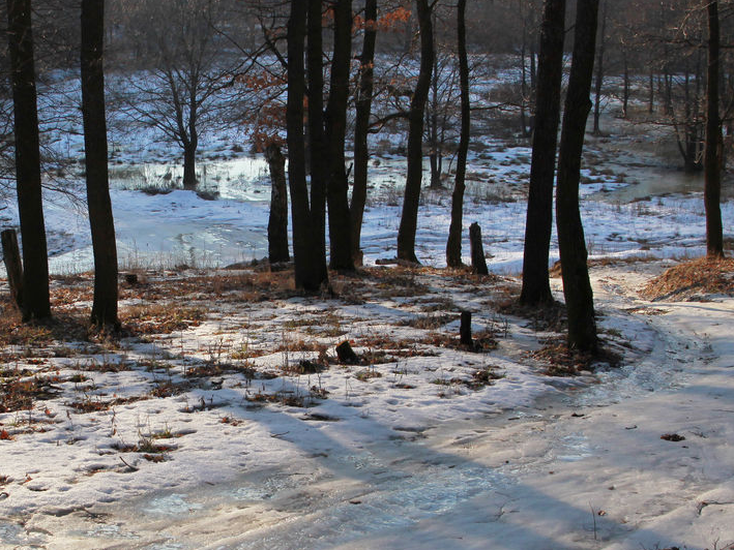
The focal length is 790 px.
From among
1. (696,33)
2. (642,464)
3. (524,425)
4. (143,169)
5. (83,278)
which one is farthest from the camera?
(143,169)

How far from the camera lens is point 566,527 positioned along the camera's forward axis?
4.66m

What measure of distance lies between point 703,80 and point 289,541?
54.9 meters

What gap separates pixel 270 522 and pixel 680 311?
1009 centimetres

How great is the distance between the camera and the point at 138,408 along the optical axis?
7.06 meters

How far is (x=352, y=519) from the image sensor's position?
193 inches

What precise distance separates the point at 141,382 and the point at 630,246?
25949 millimetres

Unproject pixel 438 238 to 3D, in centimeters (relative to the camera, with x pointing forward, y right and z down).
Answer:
(3385, 307, -157)

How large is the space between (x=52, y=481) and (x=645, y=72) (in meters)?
70.4

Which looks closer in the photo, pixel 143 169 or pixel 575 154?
pixel 575 154

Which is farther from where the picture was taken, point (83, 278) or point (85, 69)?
point (83, 278)

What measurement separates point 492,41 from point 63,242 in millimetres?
47877

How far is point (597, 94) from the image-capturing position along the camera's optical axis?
170ft

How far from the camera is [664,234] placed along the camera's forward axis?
3350 centimetres

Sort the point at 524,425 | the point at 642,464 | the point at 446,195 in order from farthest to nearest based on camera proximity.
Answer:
the point at 446,195, the point at 524,425, the point at 642,464

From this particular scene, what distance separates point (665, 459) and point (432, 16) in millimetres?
17556

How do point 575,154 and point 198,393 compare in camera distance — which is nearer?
point 198,393

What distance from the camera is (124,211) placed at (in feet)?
131

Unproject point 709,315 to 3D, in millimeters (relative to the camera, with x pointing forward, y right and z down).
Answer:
(12546, 5466, 655)

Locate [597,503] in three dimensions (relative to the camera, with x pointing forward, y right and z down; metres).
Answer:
(5.02, 1.48, 1.47)

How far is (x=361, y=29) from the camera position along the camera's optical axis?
756 inches

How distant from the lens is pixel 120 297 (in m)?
15.3

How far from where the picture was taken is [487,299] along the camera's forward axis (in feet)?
43.0
